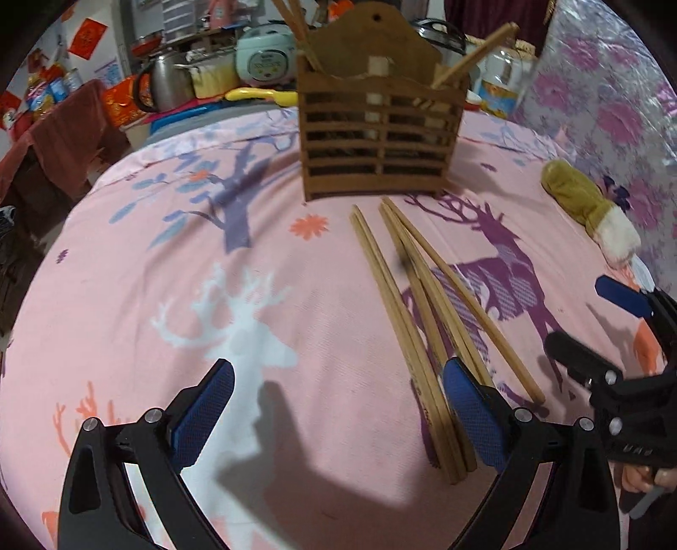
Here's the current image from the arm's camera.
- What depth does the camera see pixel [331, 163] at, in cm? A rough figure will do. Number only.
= 20
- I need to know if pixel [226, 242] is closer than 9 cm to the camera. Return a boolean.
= false
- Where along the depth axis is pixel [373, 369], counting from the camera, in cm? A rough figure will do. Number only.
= 14
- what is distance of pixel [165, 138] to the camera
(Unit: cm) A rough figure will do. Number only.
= 42
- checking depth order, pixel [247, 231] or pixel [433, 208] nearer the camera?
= pixel [247, 231]
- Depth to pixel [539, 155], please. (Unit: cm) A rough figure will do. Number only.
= 38
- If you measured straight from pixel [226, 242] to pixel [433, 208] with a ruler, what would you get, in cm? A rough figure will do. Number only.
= 19
